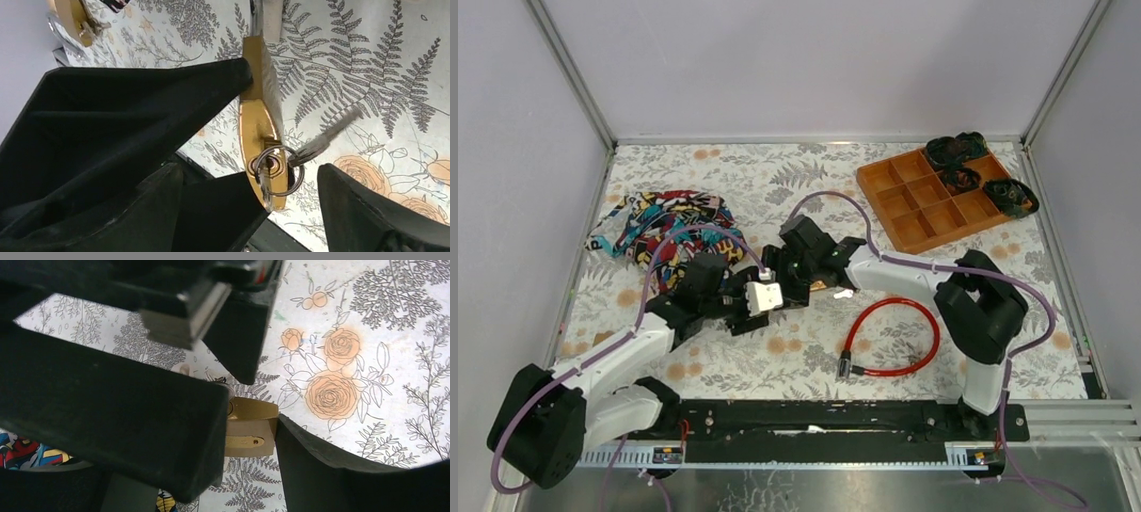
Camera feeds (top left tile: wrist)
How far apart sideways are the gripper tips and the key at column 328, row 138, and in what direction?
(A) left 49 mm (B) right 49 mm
(B) right 49 mm
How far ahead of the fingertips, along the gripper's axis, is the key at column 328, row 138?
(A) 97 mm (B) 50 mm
(B) 50 mm
